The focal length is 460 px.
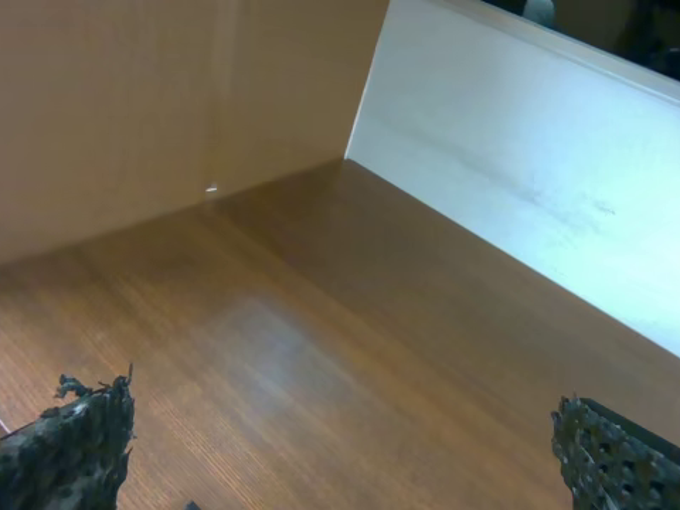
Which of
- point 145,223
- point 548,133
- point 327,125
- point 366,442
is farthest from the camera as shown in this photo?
point 327,125

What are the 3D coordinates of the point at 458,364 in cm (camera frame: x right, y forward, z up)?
(16.1, 62.0, -14.9)

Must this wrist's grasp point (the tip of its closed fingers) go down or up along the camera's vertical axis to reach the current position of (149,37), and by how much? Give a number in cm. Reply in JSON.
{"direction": "up", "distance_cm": 27.9}

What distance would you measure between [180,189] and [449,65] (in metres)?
0.544

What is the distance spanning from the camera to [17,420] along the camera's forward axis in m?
0.402

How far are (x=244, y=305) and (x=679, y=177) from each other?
0.703 metres

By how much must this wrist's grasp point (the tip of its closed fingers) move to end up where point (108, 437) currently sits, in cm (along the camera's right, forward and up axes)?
(-5.0, 0.0, -0.4)

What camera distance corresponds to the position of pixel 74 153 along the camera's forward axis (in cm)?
52.6

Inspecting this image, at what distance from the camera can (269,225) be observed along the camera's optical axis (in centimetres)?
74.7

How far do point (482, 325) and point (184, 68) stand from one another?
55.3 centimetres

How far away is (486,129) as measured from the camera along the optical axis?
0.865 meters

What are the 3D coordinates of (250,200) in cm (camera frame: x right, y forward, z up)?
(-15.2, 78.7, 9.3)

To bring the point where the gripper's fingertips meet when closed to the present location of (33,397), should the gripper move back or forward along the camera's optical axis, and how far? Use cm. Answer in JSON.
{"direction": "forward", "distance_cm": 32.6}

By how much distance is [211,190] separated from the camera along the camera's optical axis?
748mm

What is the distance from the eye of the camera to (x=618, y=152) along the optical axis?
0.752 metres

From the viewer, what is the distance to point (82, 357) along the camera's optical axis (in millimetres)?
466

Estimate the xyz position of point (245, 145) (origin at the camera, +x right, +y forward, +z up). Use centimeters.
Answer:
(-15.3, 75.9, 18.0)

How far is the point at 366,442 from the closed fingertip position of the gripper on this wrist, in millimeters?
424

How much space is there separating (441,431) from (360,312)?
19.4 cm

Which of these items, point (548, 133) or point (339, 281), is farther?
point (548, 133)

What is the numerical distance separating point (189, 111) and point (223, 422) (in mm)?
408

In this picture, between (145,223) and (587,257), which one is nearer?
(145,223)

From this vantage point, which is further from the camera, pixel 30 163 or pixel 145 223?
pixel 145 223

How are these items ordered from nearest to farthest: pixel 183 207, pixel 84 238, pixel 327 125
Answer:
pixel 84 238
pixel 183 207
pixel 327 125

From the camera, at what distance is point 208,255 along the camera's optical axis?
2.116 ft

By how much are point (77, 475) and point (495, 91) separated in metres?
0.886

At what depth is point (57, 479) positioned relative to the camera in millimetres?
80
